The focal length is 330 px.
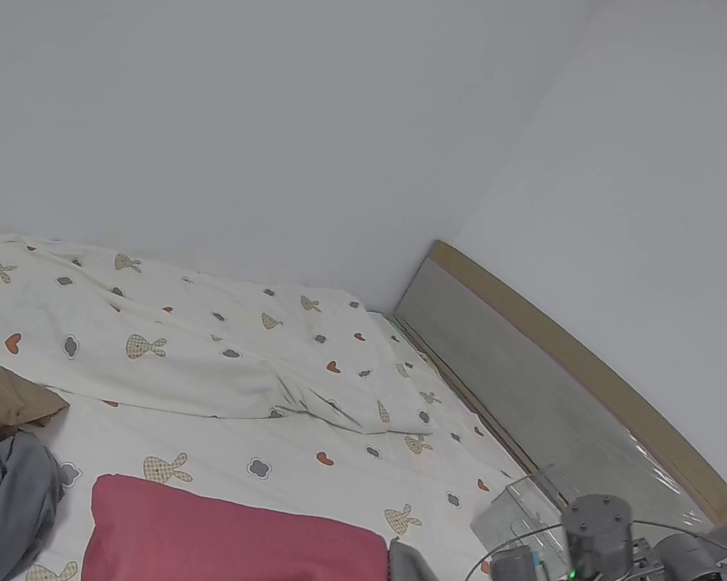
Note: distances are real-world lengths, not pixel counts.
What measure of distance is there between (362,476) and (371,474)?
0.03 meters

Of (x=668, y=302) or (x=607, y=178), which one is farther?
(x=607, y=178)

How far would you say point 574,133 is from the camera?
1.23 metres

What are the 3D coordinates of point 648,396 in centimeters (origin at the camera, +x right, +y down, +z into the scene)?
(90.8, 28.5, 80.4)

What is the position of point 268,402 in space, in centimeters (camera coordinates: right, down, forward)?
(-21.1, 23.7, 68.3)

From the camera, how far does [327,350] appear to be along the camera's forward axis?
97.3 cm

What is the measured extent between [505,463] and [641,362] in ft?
1.86

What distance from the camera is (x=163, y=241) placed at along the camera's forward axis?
37.19 inches

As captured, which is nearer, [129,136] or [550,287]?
[129,136]

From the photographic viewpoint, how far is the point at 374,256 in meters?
1.39

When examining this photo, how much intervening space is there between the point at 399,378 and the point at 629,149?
3.991 feet

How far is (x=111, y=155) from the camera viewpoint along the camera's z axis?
0.77 metres

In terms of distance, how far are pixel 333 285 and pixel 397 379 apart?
543 millimetres

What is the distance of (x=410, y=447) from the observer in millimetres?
794

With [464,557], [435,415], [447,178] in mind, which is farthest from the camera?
[447,178]

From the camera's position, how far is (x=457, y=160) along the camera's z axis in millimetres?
1343

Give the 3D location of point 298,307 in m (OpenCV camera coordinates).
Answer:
(-0.217, 0.052, 1.114)

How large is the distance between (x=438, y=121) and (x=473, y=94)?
192mm

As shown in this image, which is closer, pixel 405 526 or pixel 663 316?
pixel 405 526

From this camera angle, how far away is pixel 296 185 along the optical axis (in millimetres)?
1089

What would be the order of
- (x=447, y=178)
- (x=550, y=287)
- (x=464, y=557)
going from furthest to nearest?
(x=447, y=178) → (x=550, y=287) → (x=464, y=557)

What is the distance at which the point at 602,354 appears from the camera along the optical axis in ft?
3.15

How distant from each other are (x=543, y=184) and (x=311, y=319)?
3.553ft
